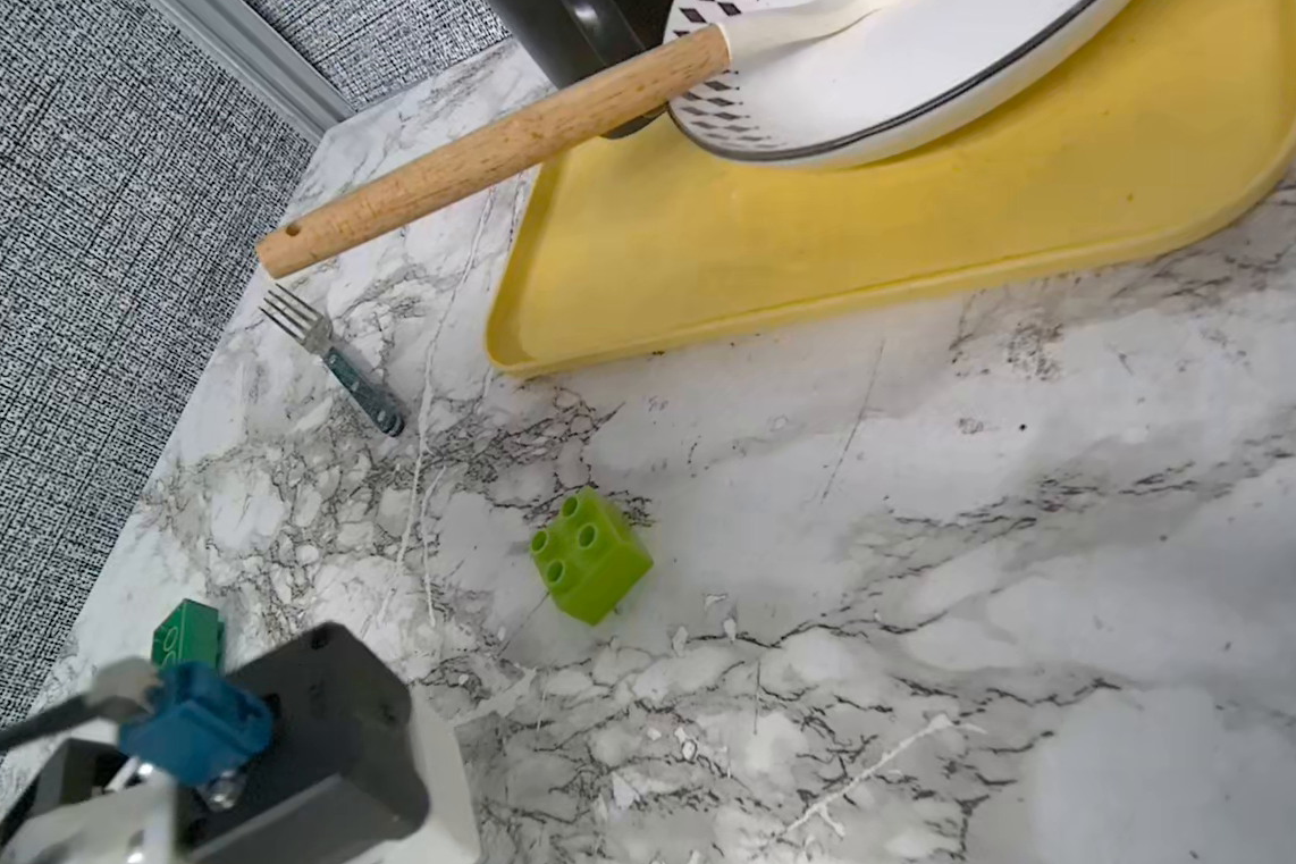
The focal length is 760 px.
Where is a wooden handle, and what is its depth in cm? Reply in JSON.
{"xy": [641, 83], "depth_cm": 28.3}
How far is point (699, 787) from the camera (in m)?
0.226
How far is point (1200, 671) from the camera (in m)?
0.165
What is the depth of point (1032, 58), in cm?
20.4
